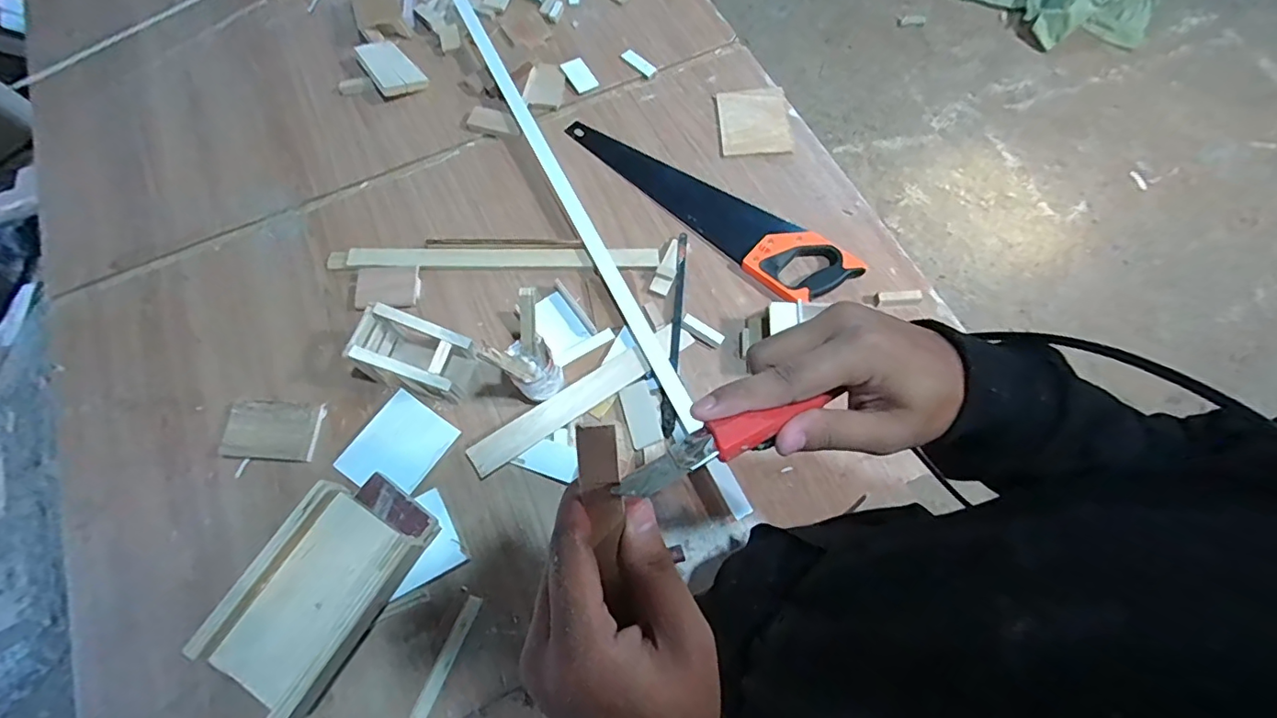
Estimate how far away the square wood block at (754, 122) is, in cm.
91.1
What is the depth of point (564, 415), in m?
0.716
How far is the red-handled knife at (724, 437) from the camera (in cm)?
24.9
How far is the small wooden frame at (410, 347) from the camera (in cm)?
72.1
